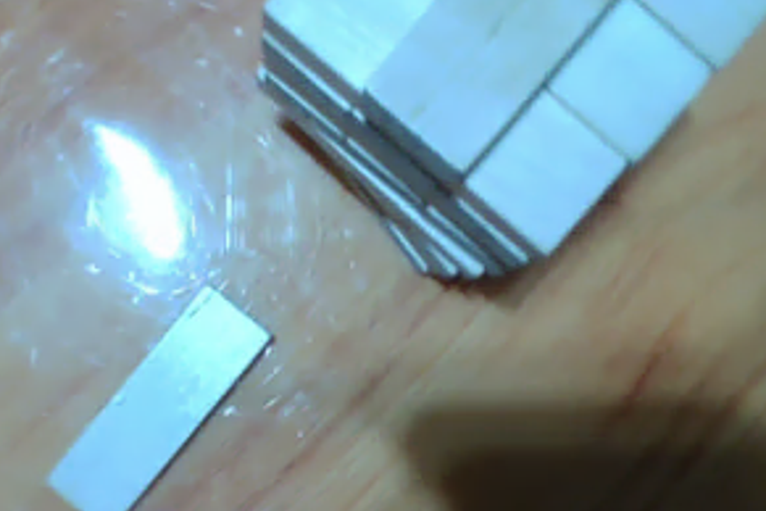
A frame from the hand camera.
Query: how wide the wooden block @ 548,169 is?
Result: About 2.3 cm
